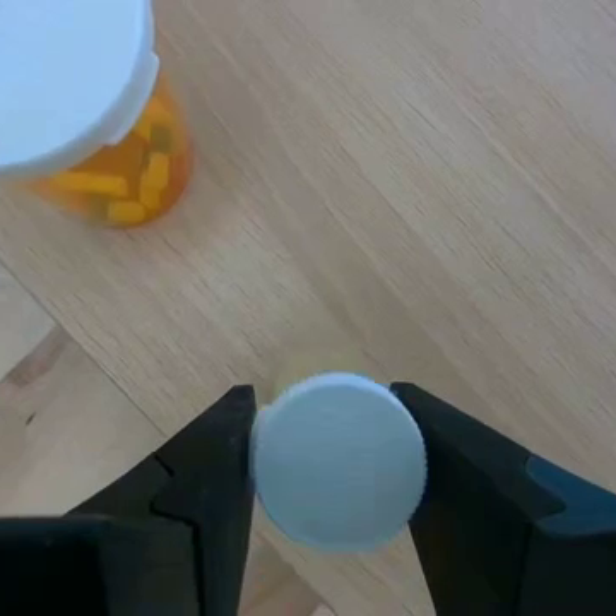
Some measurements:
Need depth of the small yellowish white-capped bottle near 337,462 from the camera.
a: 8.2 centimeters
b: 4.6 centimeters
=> a: 8.2 centimeters
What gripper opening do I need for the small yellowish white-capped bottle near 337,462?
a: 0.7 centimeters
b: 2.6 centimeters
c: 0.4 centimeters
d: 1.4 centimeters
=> b: 2.6 centimeters
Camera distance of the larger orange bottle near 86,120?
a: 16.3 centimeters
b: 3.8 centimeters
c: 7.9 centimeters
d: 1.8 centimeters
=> c: 7.9 centimeters
